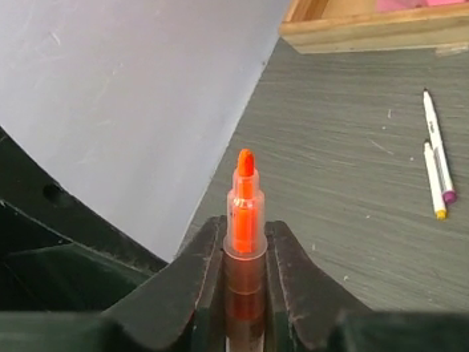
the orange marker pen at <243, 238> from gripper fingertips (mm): 37
